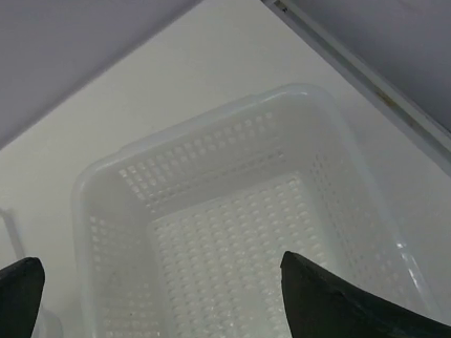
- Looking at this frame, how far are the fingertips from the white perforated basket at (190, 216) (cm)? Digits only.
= 32.5
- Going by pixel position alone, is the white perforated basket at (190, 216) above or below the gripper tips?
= above
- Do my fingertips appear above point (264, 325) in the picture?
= yes
